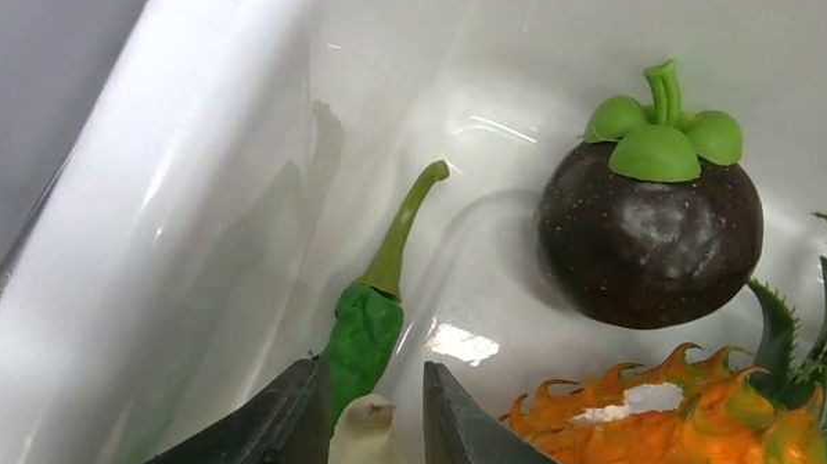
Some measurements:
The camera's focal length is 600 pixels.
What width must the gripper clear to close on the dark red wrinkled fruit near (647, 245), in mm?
Best guess: 42 millimetres.
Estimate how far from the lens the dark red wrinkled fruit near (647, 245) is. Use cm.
I'd estimate 16.0 centimetres.
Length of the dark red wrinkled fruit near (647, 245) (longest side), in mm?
Roughly 61 millimetres.
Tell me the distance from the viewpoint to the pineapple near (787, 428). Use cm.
Its depth is about 13.8 centimetres.
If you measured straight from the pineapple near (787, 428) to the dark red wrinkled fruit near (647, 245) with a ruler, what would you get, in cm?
Somewhere around 5.5 centimetres.
